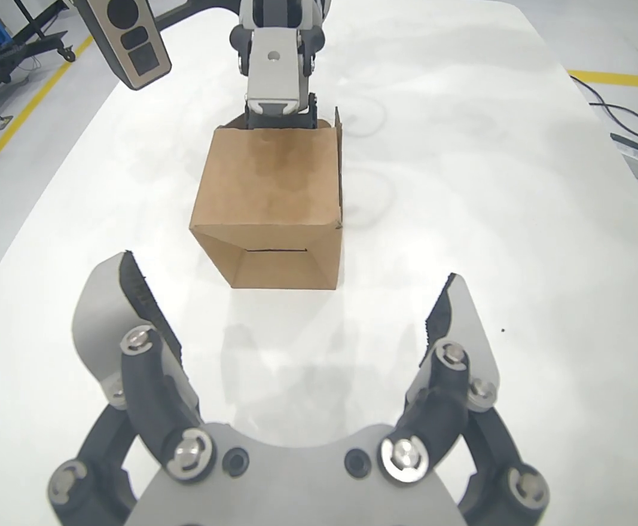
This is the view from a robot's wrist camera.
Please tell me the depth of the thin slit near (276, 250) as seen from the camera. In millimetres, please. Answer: 170
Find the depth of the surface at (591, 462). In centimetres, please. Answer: 16.1
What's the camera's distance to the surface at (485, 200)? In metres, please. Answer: 0.258
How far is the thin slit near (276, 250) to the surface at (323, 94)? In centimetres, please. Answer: 25.6
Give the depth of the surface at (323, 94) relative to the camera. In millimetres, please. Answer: 335
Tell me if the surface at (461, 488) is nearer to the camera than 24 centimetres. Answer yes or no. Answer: Yes
